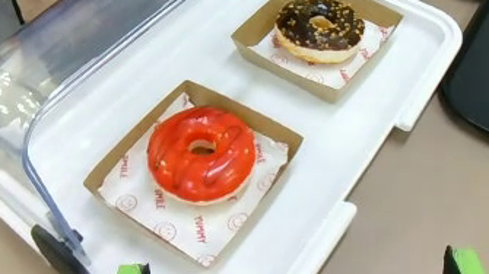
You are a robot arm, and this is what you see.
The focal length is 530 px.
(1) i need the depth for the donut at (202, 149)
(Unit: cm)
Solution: approximately 45 cm
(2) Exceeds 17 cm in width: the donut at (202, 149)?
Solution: no
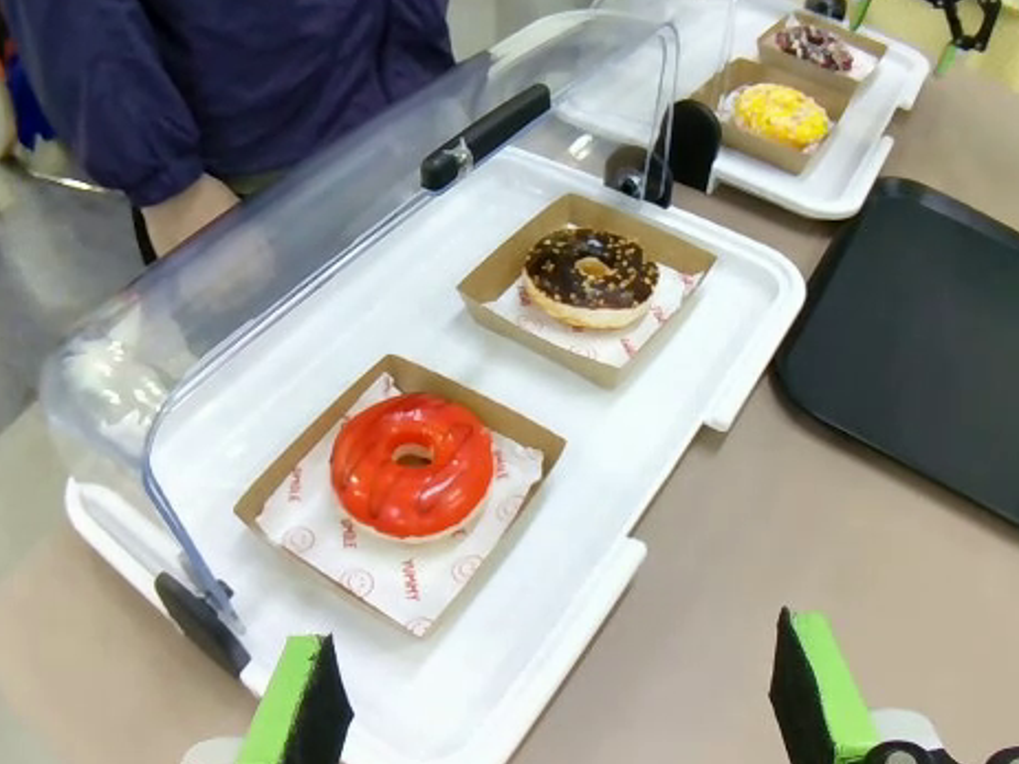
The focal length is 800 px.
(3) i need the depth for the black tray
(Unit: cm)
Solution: approximately 55 cm
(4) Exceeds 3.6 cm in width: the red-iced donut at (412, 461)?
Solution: yes
